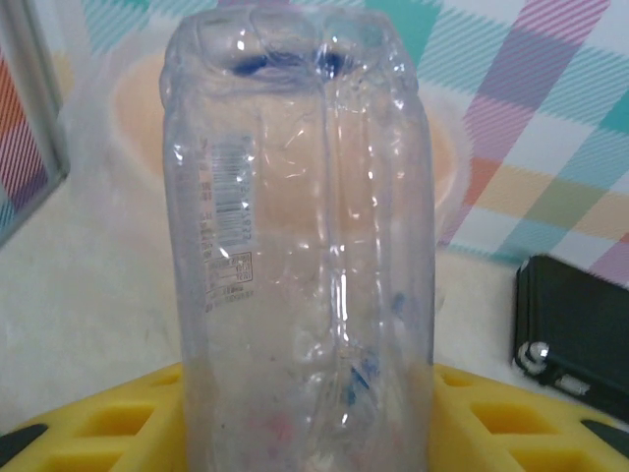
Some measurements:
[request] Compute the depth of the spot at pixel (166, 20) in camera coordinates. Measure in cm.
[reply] approx. 49.2 centimeters
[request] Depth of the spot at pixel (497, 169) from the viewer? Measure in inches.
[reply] approx. 23.1 inches
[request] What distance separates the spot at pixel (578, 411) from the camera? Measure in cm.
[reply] approx. 6.5 centimeters
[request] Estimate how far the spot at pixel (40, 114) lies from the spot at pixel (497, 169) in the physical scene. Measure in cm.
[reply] approx. 70.1 centimeters
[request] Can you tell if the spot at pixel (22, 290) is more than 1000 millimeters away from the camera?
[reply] no
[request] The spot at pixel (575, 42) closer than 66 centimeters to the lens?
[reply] yes
